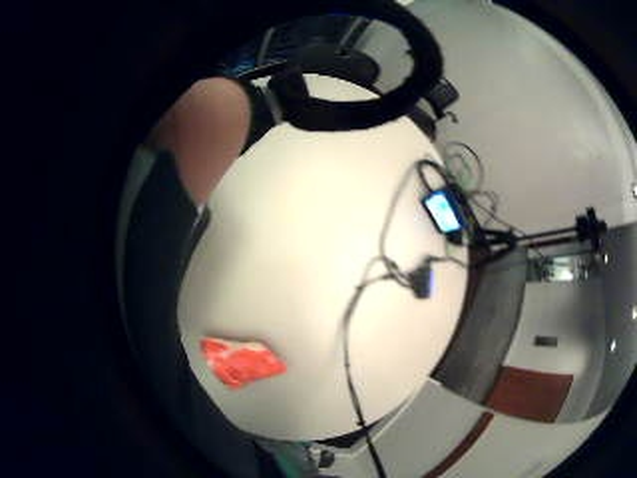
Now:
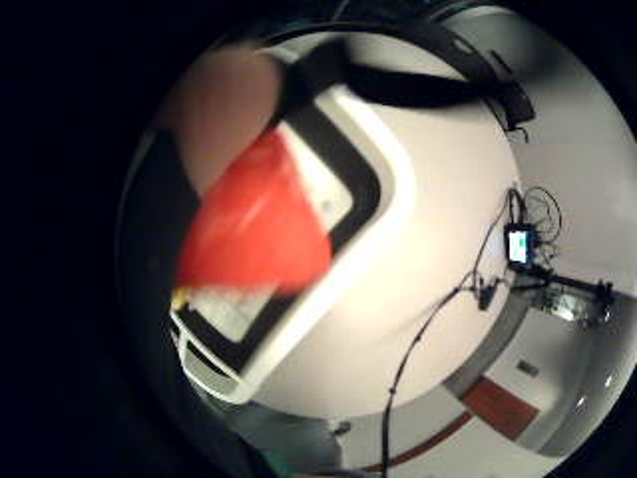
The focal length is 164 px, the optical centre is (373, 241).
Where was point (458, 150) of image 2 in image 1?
[327, 136]
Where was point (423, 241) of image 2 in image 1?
[279, 225]
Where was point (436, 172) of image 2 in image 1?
[293, 161]
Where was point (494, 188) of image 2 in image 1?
[393, 160]
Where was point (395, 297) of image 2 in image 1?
[259, 282]
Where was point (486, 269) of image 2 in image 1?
[407, 251]
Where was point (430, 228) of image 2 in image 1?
[287, 211]
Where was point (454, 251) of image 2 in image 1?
[331, 231]
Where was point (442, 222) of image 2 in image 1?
[304, 203]
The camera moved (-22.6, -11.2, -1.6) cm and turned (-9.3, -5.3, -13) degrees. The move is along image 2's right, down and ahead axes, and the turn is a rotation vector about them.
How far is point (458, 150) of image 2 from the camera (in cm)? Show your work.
Same point in image 1: (327, 136)
Lens distortion: too large to triangulate
Depth by eye ≈ 32.1 cm
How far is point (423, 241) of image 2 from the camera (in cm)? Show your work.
Same point in image 1: (279, 225)
Lens distortion: too large to triangulate
Depth by eye ≈ 29.4 cm
